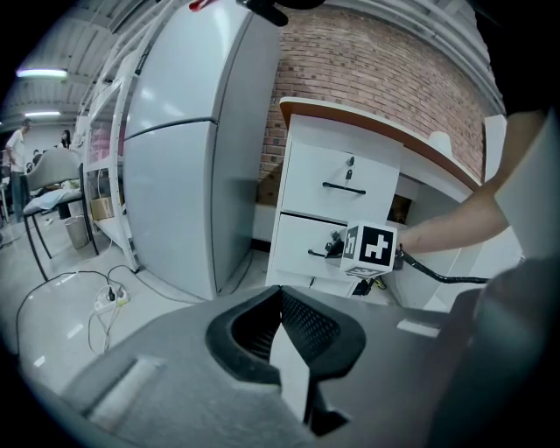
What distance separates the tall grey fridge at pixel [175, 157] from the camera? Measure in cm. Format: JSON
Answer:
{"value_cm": 30.5}
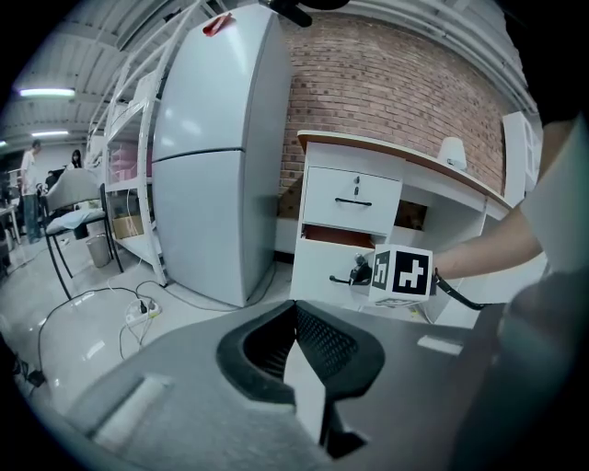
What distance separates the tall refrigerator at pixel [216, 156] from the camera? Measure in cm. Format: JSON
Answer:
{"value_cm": 39.1}
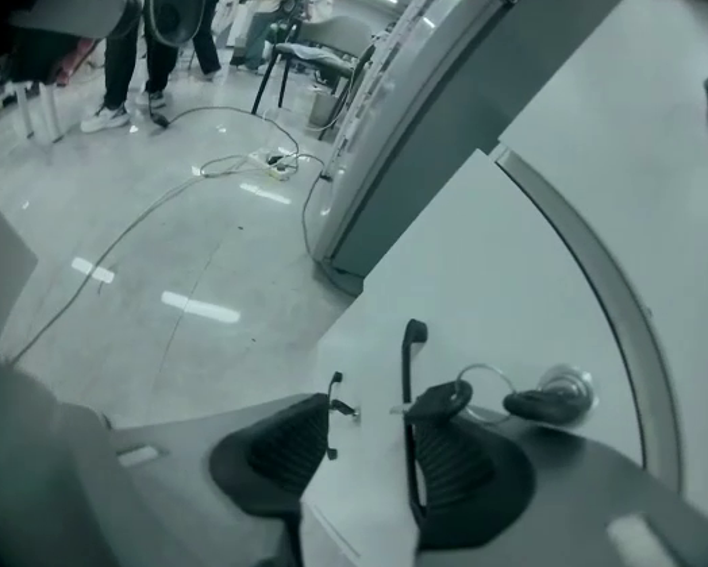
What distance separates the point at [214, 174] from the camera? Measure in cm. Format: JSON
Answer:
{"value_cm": 61.3}
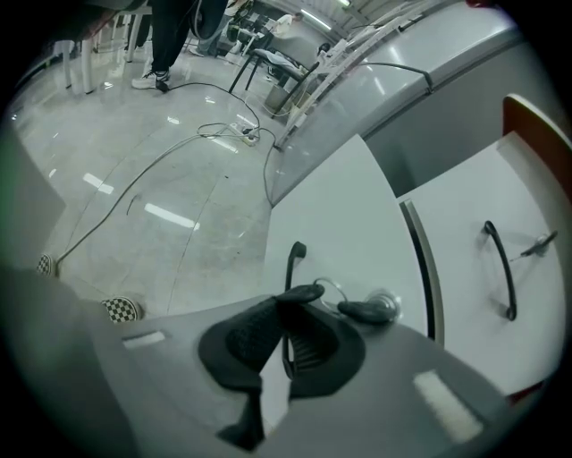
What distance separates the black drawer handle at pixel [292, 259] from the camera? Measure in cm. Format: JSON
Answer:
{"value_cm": 12.4}
